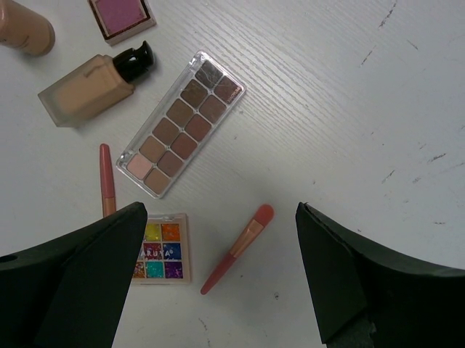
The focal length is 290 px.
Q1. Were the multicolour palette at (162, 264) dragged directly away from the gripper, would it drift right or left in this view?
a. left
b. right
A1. a. left

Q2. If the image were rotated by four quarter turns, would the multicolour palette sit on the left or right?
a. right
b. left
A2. b. left

